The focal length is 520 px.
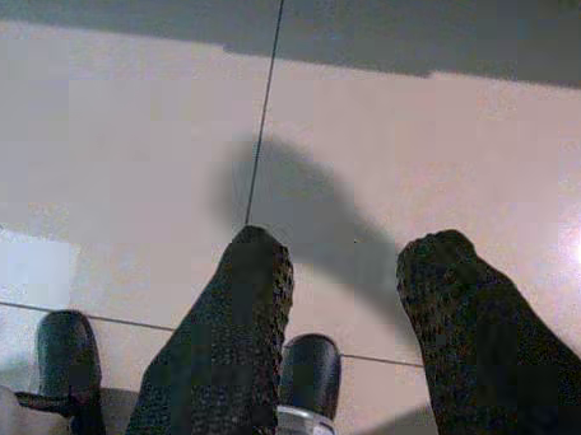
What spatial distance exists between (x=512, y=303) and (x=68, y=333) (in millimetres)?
651

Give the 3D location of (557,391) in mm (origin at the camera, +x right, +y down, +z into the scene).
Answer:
(32, 21, 61)

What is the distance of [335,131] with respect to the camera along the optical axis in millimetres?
646

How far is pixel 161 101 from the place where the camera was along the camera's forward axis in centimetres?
67.1

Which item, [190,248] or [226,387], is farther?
[190,248]

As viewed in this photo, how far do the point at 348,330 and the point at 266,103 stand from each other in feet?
0.99

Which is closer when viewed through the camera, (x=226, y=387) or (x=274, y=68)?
(x=226, y=387)

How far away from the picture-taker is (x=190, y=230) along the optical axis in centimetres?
64.8

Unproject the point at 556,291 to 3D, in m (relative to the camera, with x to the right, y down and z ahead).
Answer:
(0.324, 0.091, 0.614)

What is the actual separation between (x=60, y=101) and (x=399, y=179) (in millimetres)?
452

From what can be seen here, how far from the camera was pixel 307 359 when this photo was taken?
602 millimetres

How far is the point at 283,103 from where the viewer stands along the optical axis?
65.6 cm

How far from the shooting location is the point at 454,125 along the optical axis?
635 millimetres

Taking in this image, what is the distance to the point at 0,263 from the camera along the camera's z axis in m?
0.67

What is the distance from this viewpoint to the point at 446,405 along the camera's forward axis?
0.08m

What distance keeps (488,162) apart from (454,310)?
59.8 centimetres

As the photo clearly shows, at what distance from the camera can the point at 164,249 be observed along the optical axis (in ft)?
2.13

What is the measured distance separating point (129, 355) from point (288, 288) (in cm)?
60.8

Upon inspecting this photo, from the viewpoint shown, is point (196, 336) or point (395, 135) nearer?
point (196, 336)

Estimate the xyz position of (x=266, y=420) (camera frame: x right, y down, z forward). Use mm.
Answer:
(-3, 27, 68)

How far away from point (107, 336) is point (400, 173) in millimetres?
419
